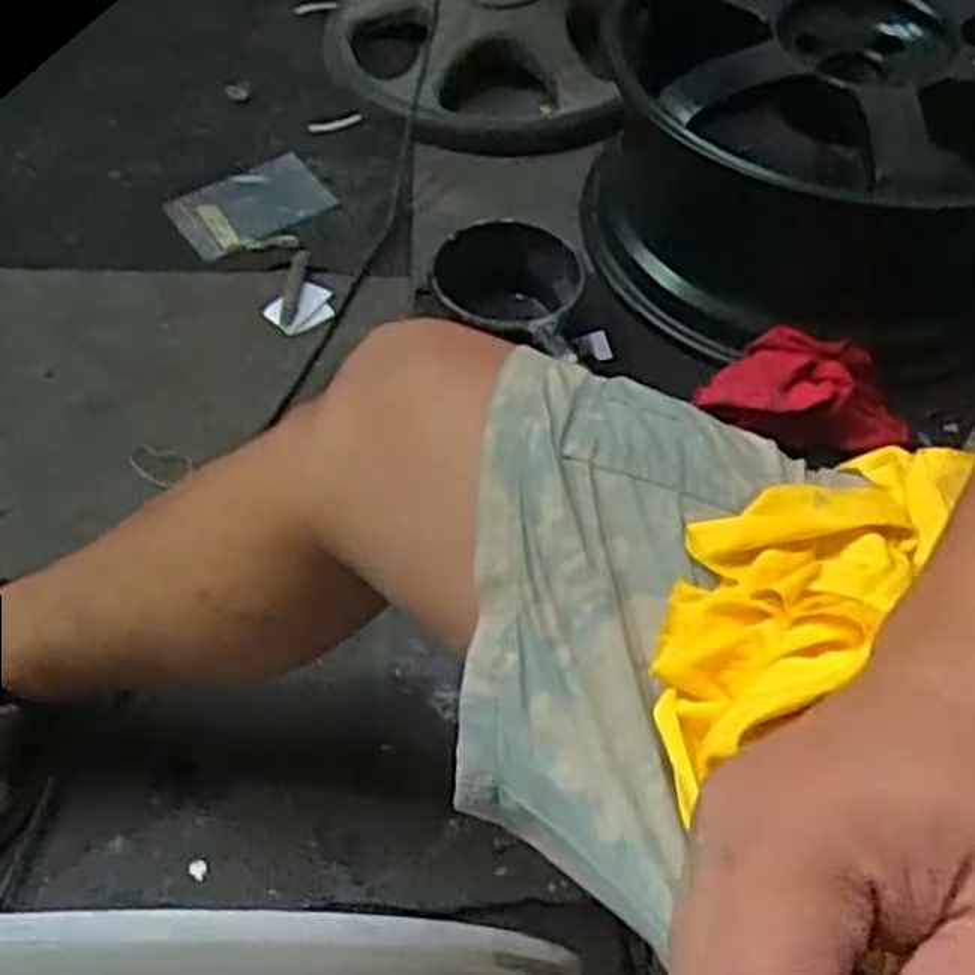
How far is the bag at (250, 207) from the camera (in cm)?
101.8
